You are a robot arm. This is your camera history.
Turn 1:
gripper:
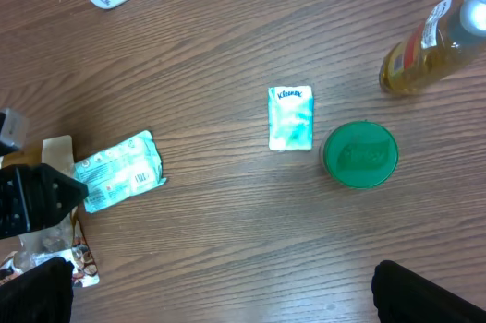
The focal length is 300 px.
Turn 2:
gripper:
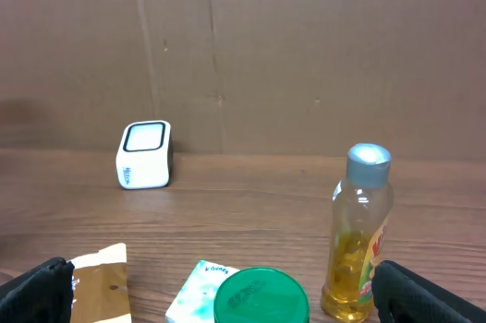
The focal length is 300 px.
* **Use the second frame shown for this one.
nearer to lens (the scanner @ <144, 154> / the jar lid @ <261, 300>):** jar lid
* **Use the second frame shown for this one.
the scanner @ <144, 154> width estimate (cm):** 9.5
